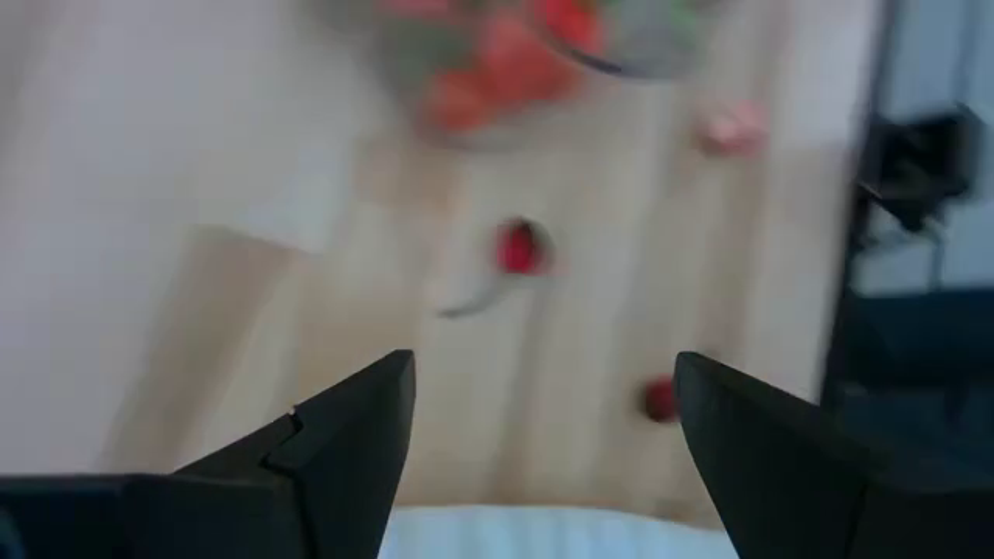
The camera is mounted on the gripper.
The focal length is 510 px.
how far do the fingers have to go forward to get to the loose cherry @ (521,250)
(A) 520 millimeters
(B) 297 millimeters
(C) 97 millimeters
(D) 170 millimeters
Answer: (C)
